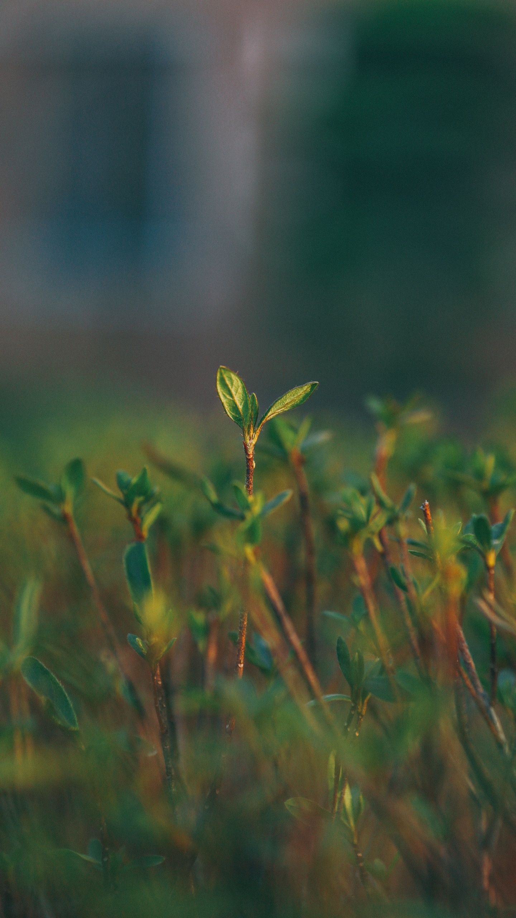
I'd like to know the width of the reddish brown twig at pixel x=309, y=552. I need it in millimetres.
3 mm
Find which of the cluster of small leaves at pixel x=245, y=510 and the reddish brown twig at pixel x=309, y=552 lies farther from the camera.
the reddish brown twig
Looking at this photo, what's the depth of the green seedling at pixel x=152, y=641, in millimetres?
269 mm
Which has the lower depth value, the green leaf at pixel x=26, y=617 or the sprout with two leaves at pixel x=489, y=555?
the sprout with two leaves
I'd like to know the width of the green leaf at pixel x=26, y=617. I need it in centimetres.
0.8 cm
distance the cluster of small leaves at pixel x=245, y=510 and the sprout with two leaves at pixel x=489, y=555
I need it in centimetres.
7.3 cm
